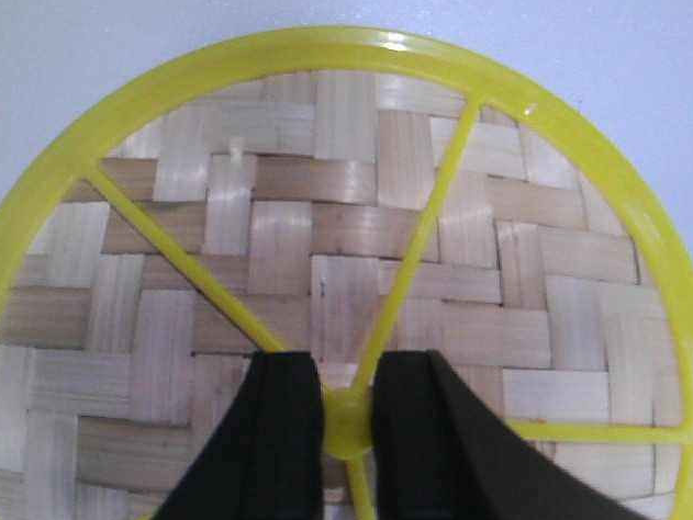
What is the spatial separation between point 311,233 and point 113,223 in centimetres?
4.9

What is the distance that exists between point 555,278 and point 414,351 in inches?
2.15

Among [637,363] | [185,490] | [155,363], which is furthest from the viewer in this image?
[637,363]

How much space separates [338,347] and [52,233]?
0.08 m

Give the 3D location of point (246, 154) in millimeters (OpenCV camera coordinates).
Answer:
(-26, -28, 140)

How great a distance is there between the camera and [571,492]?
7.3 cm

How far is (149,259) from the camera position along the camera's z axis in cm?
13.2

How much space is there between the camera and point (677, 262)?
0.16 m

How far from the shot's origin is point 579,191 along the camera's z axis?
0.16 metres

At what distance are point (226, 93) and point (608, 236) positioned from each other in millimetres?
114

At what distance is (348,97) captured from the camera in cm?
14.8

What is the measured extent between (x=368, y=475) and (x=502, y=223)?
0.241 ft

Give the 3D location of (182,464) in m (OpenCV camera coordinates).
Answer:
(-0.036, 0.045, 0.120)

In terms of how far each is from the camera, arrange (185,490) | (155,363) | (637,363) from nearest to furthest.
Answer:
(185,490)
(155,363)
(637,363)

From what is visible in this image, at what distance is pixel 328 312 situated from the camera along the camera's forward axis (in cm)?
13.1

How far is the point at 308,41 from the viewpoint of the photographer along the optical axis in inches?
5.86

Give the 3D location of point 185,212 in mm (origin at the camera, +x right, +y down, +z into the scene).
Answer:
(-40, -12, 135)

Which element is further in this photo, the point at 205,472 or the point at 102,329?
the point at 102,329

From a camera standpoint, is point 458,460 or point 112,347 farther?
point 112,347

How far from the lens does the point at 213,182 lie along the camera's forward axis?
137 millimetres

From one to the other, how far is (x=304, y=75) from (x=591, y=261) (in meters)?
0.09

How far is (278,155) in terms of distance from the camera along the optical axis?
140mm
